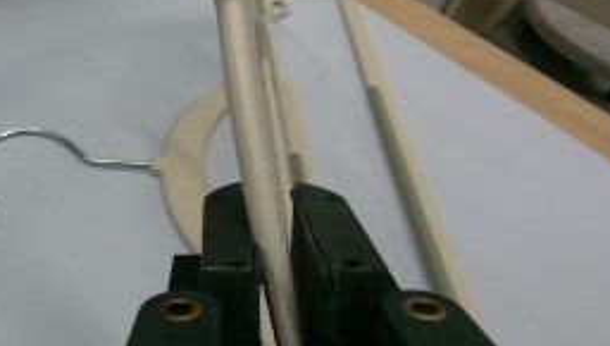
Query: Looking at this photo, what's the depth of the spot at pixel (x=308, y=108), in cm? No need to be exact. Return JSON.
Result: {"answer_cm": 29}
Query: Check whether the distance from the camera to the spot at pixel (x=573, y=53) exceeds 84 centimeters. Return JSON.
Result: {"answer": true}
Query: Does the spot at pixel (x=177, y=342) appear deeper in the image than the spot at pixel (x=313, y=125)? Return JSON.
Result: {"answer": false}
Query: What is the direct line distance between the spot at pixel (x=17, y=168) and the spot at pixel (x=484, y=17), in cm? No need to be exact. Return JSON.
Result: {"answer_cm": 170}
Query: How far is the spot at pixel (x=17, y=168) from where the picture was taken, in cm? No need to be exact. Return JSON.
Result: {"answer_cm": 21}
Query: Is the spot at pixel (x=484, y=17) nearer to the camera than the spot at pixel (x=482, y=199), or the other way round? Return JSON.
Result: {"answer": "spot at pixel (x=482, y=199)"}
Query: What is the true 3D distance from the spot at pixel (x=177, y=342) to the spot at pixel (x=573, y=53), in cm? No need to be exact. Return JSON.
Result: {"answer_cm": 186}
